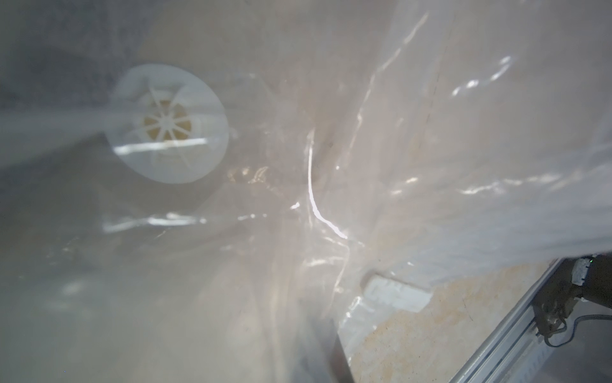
Q1. Out of the spot at column 196, row 72 and the spot at column 383, row 362, which one is the farther away?
A. the spot at column 383, row 362
B. the spot at column 196, row 72
A1. A. the spot at column 383, row 362

Q2. Give me the depth of the spot at column 347, row 370.
A. 39 millimetres
B. 24 millimetres
C. 65 millimetres
D. 14 millimetres
A2. C. 65 millimetres

Q3. How far does the spot at column 449, row 340 lie from the point of view of this shot?
A. 235 millimetres
B. 436 millimetres
C. 811 millimetres
D. 1507 millimetres
A3. A. 235 millimetres

Q4. What's the depth to the spot at column 440, row 331?
A. 435 millimetres
B. 117 millimetres
C. 226 millimetres
D. 840 millimetres
A4. C. 226 millimetres

Q5. Estimate the camera's range to the spot at column 540, row 296.
A. 289 millimetres
B. 61 millimetres
C. 632 millimetres
D. 133 millimetres
A5. A. 289 millimetres

